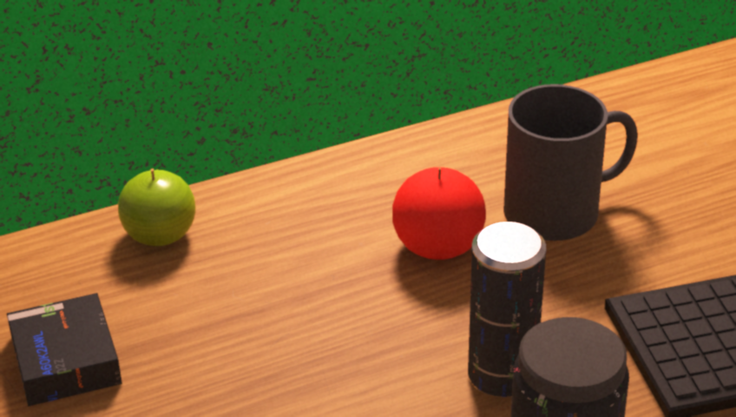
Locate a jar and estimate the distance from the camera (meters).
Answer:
[570, 371], 1.048 meters

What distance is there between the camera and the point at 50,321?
1242mm

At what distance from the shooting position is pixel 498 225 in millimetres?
1157

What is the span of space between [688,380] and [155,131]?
806mm

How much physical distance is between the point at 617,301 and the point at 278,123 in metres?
0.696

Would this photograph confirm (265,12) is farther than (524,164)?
Yes

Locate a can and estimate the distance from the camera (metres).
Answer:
(502, 301), 1.143 metres

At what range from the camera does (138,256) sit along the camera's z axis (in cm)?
134.5

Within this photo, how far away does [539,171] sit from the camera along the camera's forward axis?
131.3 centimetres

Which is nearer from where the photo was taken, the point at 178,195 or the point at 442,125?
the point at 178,195

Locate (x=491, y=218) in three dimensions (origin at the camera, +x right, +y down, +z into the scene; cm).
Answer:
(10.7, 0.9, 137.8)

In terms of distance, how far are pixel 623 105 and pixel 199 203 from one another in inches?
16.38

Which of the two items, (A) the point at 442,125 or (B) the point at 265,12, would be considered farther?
(B) the point at 265,12

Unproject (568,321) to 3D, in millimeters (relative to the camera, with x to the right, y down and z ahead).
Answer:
(136, 77, 1087)

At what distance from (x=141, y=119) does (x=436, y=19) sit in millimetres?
368

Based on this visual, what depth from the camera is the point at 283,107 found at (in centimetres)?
186.0

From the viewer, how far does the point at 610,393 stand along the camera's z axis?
3.455ft

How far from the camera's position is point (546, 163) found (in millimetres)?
1305

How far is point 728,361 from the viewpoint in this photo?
1.210 metres
